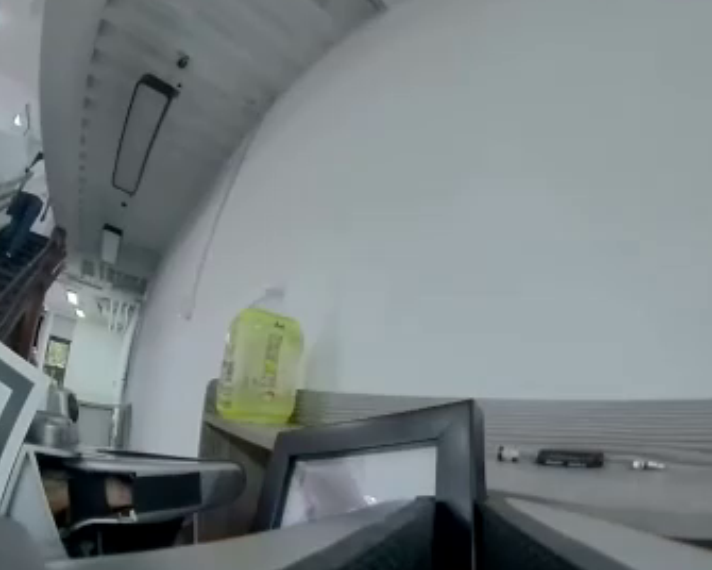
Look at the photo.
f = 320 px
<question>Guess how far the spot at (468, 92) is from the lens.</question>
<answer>~49.0cm</answer>
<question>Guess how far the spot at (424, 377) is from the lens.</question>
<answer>~33.8cm</answer>
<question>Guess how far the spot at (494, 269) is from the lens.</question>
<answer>~32.1cm</answer>
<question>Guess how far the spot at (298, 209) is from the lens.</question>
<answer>~81.4cm</answer>
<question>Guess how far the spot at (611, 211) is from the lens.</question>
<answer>~24.0cm</answer>
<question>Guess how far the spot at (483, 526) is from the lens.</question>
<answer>~8.5cm</answer>
